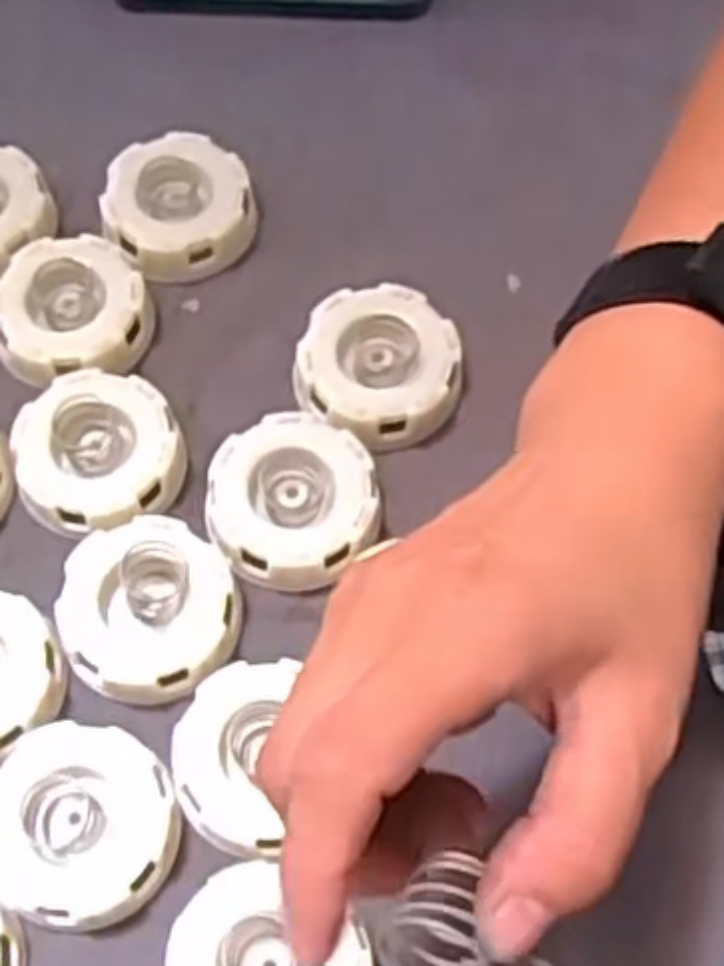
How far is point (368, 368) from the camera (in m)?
0.452
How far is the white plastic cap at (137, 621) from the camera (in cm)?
42.4
